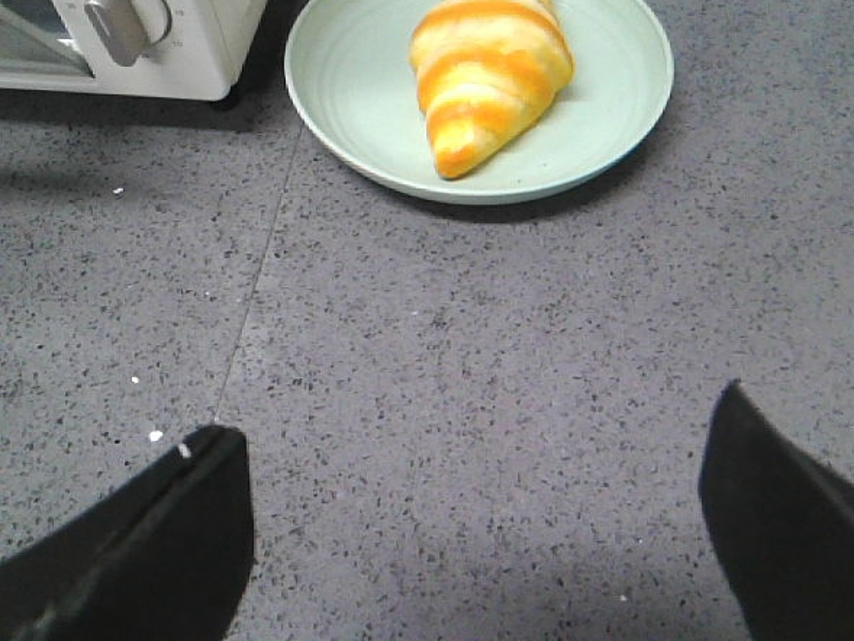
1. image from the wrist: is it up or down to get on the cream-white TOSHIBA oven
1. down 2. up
2
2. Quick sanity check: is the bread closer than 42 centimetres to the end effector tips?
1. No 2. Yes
2
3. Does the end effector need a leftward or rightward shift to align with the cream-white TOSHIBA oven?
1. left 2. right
1
